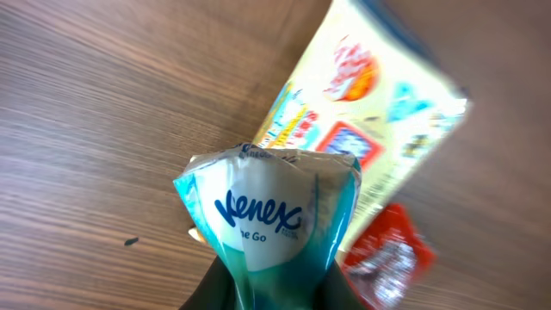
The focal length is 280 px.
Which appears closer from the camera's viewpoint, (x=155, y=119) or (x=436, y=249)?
(x=155, y=119)

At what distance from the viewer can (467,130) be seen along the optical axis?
0.253 meters

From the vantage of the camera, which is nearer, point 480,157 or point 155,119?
point 155,119

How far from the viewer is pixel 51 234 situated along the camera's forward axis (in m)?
0.219

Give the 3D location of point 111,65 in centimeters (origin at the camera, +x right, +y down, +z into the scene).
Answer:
(-10.4, -5.7, 17.6)

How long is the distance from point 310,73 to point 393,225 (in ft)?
0.540

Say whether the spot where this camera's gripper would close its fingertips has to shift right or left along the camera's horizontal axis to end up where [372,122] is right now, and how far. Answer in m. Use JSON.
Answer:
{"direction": "right", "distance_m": 0.067}

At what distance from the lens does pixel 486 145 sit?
0.266 m

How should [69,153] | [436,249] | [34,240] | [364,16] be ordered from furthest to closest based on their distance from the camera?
[436,249] → [34,240] → [69,153] → [364,16]

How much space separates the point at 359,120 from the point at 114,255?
230 mm

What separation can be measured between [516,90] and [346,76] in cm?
17.8

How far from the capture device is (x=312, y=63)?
0.596 feet

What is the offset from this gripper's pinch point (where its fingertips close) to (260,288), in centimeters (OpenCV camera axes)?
(-0.3, -0.1, -2.7)

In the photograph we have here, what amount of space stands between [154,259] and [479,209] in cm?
34.0

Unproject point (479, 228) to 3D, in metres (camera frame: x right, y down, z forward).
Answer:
(0.235, 0.085, 0.321)

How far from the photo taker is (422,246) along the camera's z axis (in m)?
0.287

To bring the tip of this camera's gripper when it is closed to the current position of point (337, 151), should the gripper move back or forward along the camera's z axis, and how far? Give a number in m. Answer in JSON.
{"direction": "forward", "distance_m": 0.105}

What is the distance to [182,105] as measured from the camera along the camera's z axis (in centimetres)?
19.5

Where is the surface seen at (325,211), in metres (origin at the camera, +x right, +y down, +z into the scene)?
(0.012, 0.014, 0.069)

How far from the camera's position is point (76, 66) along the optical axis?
0.172 meters

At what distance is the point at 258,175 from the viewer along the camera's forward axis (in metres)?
0.067

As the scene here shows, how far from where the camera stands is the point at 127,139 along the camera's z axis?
0.198 m

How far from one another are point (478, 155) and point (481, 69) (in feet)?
0.285

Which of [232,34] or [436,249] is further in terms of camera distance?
[436,249]

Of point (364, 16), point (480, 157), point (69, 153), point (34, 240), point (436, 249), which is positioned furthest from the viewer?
point (436, 249)

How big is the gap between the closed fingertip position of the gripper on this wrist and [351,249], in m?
0.186

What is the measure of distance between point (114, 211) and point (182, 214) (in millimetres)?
52
